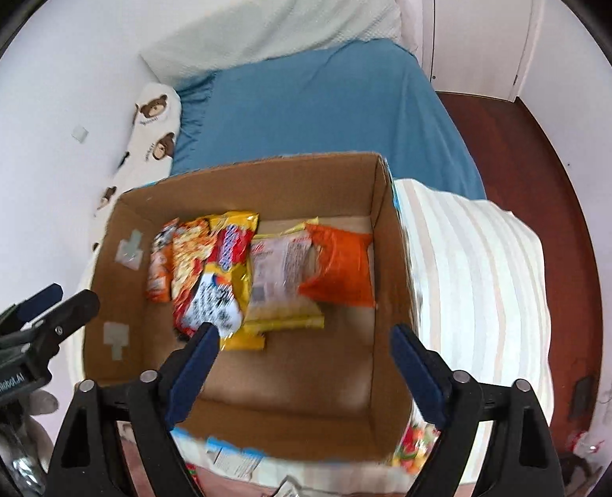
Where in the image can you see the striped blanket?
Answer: x=475, y=276
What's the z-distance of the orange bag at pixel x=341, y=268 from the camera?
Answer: ~225 mm
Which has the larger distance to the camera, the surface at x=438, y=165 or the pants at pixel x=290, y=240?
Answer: Not visible
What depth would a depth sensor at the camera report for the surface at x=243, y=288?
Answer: ~247 mm
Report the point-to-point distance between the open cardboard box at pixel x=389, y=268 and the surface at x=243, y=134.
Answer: ~894 mm
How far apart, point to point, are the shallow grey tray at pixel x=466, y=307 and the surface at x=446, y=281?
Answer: No shallow grey tray in view
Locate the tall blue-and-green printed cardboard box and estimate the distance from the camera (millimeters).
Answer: Tall blue-and-green printed cardboard box not visible
